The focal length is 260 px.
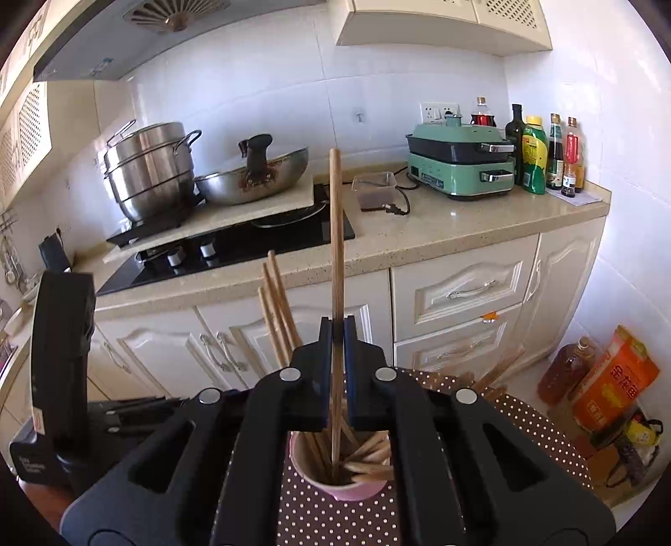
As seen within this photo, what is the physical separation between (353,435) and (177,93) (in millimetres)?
1128

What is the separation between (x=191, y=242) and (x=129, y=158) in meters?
0.298

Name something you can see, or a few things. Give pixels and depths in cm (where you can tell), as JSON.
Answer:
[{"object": "green electric cooker", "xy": [461, 164], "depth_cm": 54.8}, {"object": "wok", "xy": [256, 177], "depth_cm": 51.4}, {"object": "black hob", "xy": [235, 248], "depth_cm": 57.0}, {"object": "cup", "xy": [352, 489]}, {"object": "oil bottle", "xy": [566, 370]}, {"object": "orange box", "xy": [612, 382]}]

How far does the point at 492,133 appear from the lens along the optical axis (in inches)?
20.58

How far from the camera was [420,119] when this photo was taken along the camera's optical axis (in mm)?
859

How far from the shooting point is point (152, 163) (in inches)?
20.14

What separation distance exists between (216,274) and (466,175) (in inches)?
24.10

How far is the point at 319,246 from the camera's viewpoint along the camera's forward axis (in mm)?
514

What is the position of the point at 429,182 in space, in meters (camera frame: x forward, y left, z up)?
(0.671, -0.257, 0.214)

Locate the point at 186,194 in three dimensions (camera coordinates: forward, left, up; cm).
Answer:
(63.6, 43.4, 18.6)

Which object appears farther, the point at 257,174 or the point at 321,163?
the point at 321,163

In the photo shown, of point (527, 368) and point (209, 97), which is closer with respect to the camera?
point (209, 97)

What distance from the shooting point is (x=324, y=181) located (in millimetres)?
929

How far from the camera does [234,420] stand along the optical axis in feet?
0.205

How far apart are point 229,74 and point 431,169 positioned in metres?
0.781

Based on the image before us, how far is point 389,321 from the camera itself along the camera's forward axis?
21.66 inches

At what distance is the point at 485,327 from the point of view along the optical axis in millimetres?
613

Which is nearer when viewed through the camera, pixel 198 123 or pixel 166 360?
pixel 166 360
